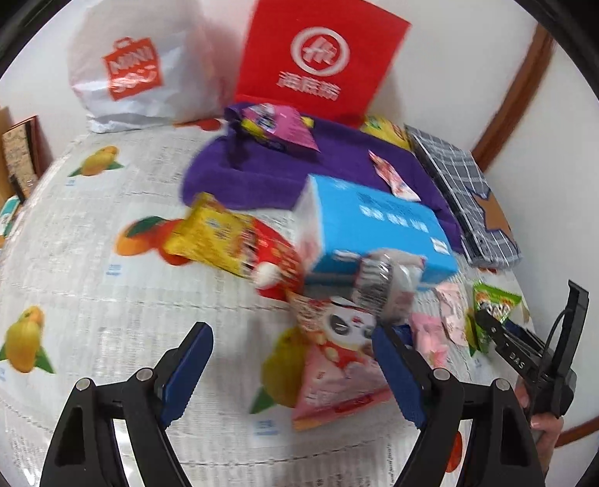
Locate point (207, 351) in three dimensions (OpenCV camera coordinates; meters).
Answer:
(-0.043, 0.049, 0.096)

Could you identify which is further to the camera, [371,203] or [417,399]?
[371,203]

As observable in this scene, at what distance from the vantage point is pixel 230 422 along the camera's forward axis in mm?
118

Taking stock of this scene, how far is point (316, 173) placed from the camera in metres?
0.313

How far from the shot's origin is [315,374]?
0.131m

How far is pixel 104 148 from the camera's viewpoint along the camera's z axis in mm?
240

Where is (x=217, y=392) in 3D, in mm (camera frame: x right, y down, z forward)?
(-54, 98, 129)

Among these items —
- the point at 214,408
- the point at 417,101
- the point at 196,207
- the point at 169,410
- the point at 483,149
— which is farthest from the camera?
the point at 483,149

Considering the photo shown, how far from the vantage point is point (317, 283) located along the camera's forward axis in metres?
0.203

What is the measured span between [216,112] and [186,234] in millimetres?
293

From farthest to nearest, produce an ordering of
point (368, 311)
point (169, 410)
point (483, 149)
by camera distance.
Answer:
point (483, 149), point (368, 311), point (169, 410)

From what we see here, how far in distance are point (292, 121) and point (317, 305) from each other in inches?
9.29

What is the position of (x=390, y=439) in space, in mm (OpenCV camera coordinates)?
(76, 155, 132)

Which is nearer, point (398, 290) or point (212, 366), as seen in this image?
point (212, 366)

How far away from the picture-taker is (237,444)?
109 millimetres

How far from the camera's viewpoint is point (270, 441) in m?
0.116

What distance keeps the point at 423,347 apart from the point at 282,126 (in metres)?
0.293

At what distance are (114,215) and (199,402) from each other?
0.632ft

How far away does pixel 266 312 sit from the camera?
179mm

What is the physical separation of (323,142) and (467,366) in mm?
386

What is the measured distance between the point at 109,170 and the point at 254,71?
254 mm

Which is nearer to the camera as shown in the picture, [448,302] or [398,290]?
[398,290]

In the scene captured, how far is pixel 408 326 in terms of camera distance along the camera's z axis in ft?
0.630
